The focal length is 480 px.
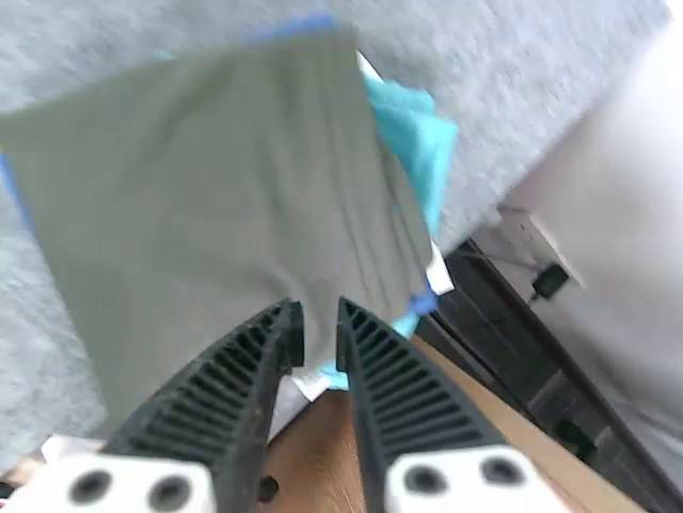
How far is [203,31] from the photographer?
254mm

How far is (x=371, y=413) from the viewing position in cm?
9.3

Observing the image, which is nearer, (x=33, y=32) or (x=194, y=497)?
(x=194, y=497)

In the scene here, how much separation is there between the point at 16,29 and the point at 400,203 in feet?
0.687

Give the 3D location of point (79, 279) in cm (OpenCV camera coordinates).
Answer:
(-12.2, 1.4, 23.2)

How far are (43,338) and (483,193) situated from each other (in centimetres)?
27.2

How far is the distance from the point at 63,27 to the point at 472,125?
9.06 inches

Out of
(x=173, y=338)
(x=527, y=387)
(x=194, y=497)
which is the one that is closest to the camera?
(x=194, y=497)

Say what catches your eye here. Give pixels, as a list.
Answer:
- olive shirt [203,192]
- cyan shirt [410,135]

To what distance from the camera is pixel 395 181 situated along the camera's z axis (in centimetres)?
24.6

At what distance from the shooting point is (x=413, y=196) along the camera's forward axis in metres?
0.249

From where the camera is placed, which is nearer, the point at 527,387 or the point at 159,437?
the point at 159,437

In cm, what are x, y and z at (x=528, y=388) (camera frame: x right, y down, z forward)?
(47.5, 34.0, 119.7)

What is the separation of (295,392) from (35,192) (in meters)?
0.184

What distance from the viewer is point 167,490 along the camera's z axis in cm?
7.4

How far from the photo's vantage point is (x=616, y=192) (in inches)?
21.76

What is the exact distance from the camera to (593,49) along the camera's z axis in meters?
0.316

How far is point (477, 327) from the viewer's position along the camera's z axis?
3.740 ft
